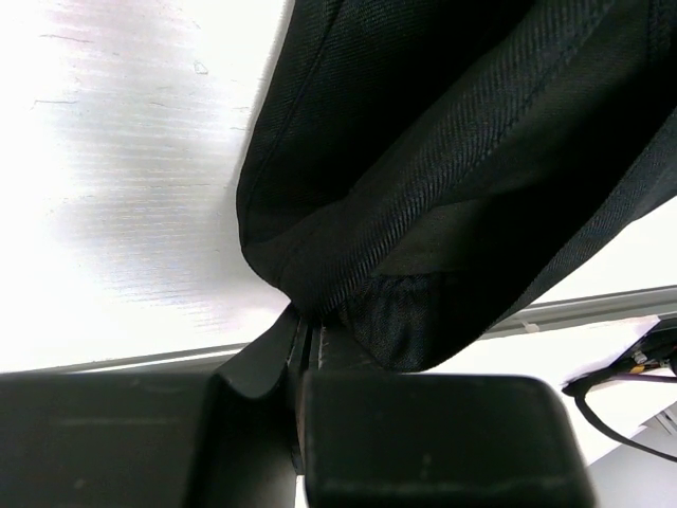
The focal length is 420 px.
Which of pixel (231, 239) and pixel (61, 125) is at the greater distance from the camera?
pixel (231, 239)
Which of pixel (143, 21) and pixel (406, 282) is the camera farther from?
pixel (406, 282)
what is distance of pixel (630, 268) to the camera
Use mm.
286 mm
Report the point-to-point distance between pixel (406, 282) and pixel (61, 125). Use mm.
143 mm
What distance is pixel (328, 98) from the camera at (mm)?
124 mm
distance camera pixel (345, 233)
Use mm.
126 mm
Calculate the distance from pixel (231, 239) to pixel (328, 98). Use mm.
66 mm
Q: distance between pixel (143, 21) and pixel (345, 233) (mm)?
76 mm
